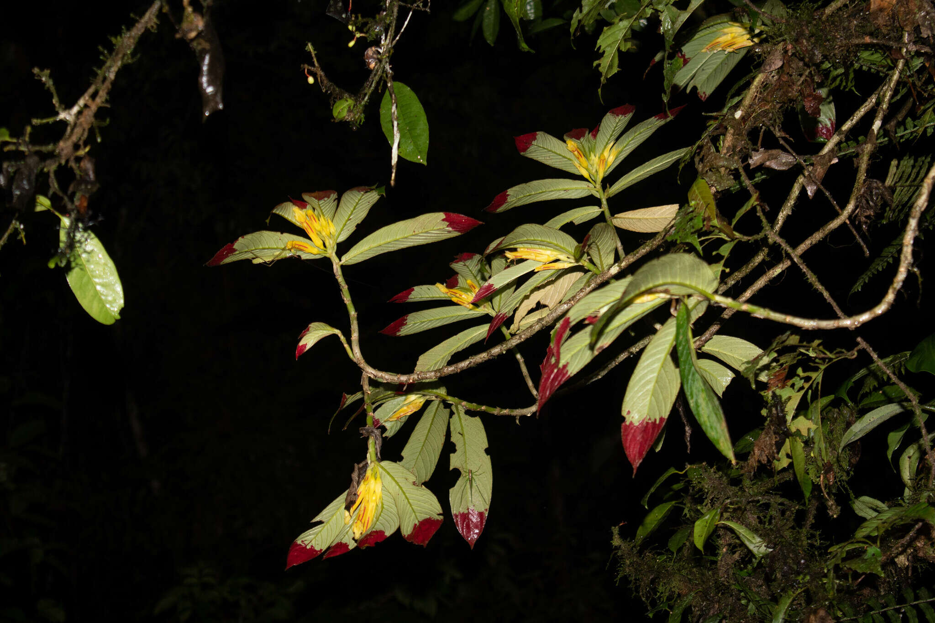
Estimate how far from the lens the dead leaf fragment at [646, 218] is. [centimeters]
64.4 cm

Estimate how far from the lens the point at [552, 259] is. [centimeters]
61.9 cm

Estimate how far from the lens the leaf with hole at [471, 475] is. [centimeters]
68.1 cm

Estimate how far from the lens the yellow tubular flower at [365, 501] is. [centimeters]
60.0 cm

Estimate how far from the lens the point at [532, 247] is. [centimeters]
61.2 cm

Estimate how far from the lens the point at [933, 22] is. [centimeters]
56.7 cm

